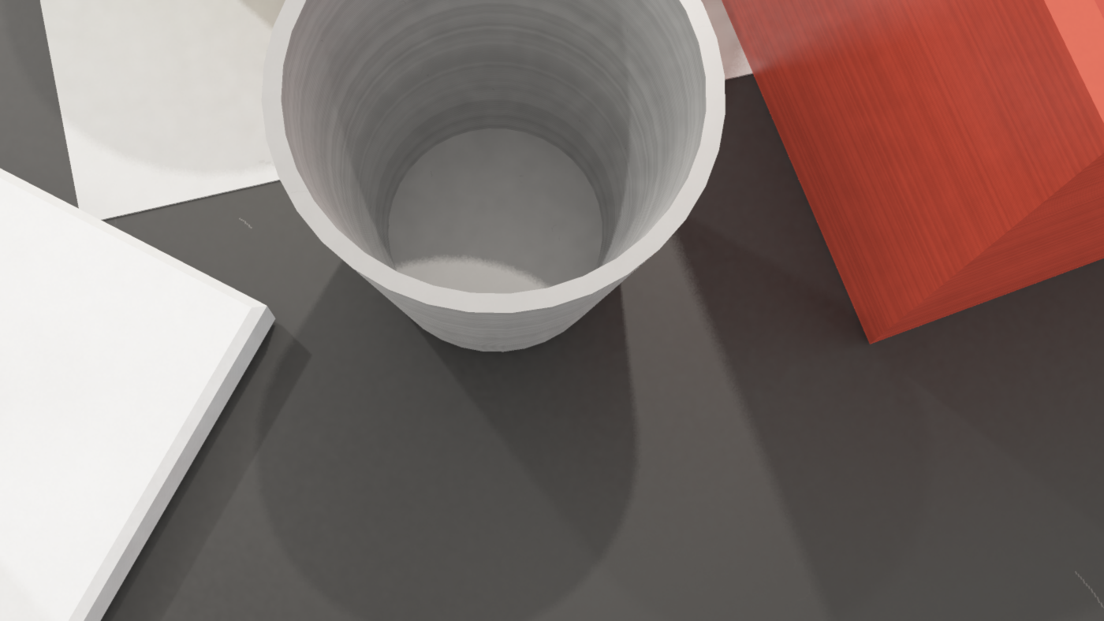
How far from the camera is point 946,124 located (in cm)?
22.3

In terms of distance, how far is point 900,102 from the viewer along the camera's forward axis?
23.7 cm

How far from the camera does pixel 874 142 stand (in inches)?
10.01

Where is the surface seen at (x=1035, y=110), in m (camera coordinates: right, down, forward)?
(0.067, -0.028, 0.194)

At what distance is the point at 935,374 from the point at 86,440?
0.171 metres

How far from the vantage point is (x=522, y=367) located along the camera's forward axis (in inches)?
11.46

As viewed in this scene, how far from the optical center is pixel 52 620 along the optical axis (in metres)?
0.261

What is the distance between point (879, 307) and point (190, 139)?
0.486 feet

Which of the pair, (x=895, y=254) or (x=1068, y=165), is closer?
(x=1068, y=165)

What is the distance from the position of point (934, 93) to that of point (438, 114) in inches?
4.14

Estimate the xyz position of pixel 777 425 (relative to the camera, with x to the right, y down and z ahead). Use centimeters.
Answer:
(4.6, 2.4, 29.0)

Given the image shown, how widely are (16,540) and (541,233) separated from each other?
118mm

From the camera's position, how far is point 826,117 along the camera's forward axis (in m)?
0.273

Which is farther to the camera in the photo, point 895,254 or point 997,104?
point 895,254

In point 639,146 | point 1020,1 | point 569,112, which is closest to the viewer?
point 1020,1

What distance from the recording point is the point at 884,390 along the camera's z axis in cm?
29.3

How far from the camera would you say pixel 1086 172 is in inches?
7.48

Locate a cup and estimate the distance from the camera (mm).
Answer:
(494, 148), 297 mm
